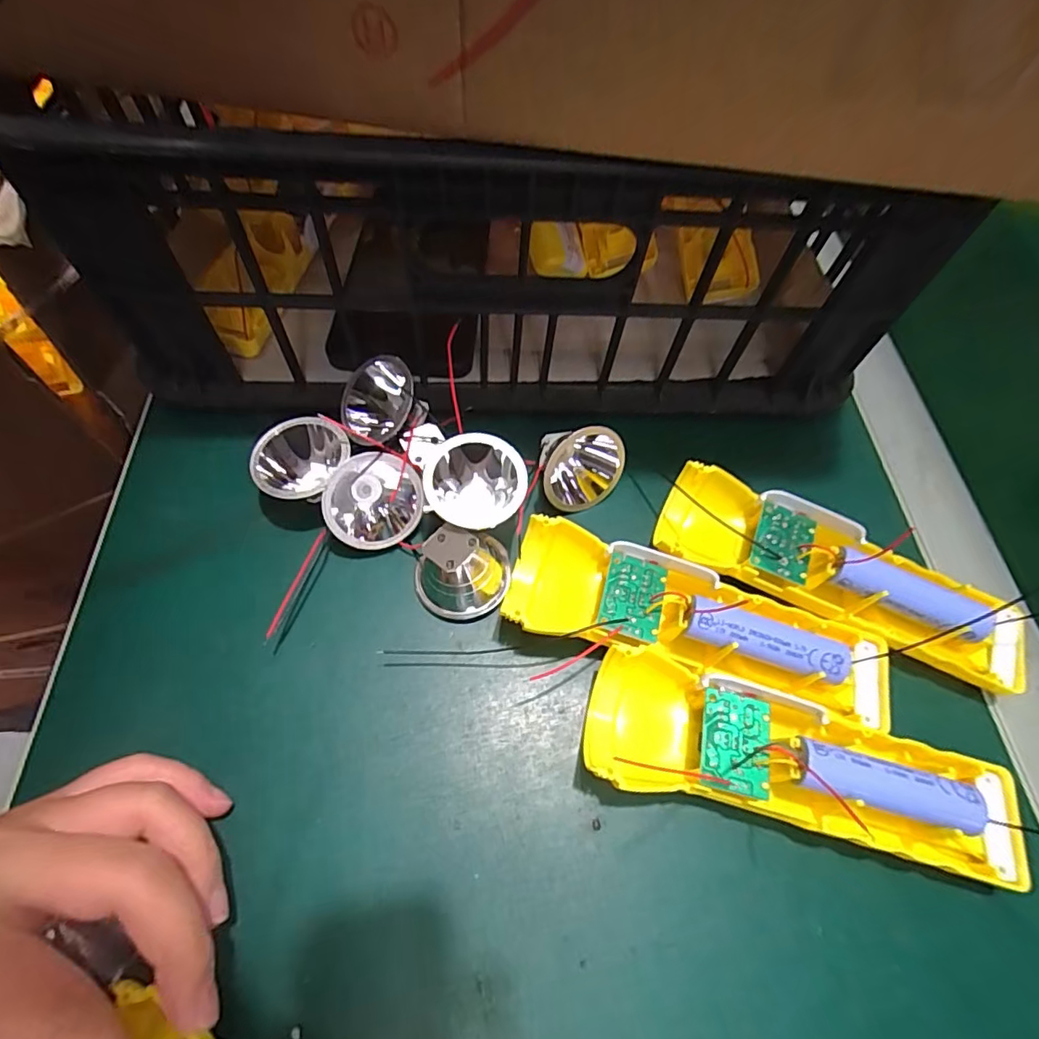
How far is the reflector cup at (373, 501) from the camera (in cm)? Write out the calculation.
Edges: (321, 501), (425, 501)
True span ≈ 4.9 cm
Apparent span = 425 - 321 = 104 px
Focal length ≈ 550 px
Depth = focal length × true span / apparent span = 550 × 4.9 / 104 = 25.9 cm
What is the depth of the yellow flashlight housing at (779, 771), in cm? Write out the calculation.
Edges: (587, 707), (1021, 818)
True span ≈ 17.5 cm
Apparent span = √((1021 - 587)² + (818 - 707)²) = 448 px
Depth = focal length × true span / apparent span = 550 × 17.5 / 448 = 21.5 cm
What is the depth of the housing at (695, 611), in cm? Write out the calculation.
Edges: (513, 565), (888, 680)
True span ≈ 17.0 cm
Apparent span = √((888 - 513)² + (680 - 565)²) = 392 px
Depth = focal length × true span / apparent span = 550 × 17.0 / 392 = 23.9 cm
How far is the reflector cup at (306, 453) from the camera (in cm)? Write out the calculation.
Edges: (249, 456), (350, 456)
True span ≈ 4.8 cm
Apparent span = 350 - 249 = 101 px
Depth = focal length × true span / apparent span = 550 × 4.8 / 101 = 26.1 cm
